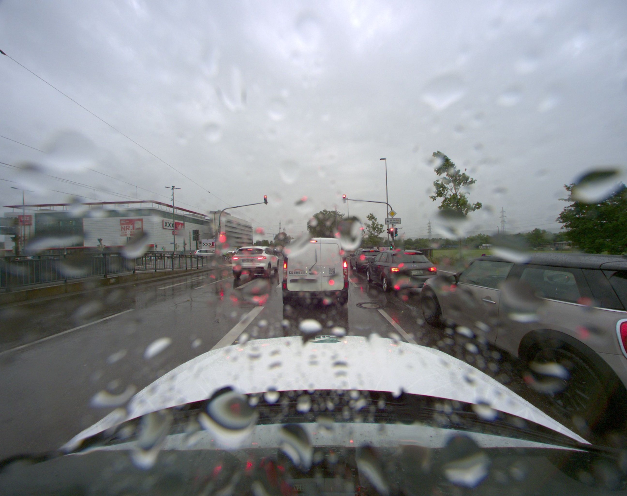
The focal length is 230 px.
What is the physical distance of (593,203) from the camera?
30481 mm

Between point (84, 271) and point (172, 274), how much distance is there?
473 centimetres

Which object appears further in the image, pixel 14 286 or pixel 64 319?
pixel 64 319

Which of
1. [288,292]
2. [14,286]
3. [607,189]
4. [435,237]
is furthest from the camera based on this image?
[607,189]

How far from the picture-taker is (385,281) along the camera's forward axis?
774 cm

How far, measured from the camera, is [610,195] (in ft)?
93.4

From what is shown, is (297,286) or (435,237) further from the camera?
(435,237)

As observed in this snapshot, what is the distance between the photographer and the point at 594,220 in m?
27.6

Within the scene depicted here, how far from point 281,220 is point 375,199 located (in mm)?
18924

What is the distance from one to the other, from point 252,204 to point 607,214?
4273cm

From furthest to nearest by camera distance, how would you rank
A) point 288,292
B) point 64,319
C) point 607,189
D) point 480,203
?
point 607,189 > point 480,203 > point 64,319 > point 288,292

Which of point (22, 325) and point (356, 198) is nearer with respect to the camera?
point (22, 325)

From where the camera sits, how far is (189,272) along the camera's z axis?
564 inches

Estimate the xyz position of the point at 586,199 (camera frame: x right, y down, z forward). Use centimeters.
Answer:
(3354, -576, 2927)

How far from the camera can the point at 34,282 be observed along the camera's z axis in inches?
275

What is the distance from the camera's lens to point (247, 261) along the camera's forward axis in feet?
37.5

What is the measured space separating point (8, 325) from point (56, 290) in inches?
52.4

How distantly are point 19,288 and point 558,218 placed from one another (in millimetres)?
47787

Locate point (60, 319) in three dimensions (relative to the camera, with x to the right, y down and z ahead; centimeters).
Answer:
(-831, 232, 757)

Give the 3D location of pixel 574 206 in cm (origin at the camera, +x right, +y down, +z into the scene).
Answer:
(3251, -502, 2977)

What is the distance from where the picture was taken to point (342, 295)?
19.1 ft

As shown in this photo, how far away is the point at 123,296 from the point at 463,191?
2111 cm

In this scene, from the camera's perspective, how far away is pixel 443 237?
2166 cm
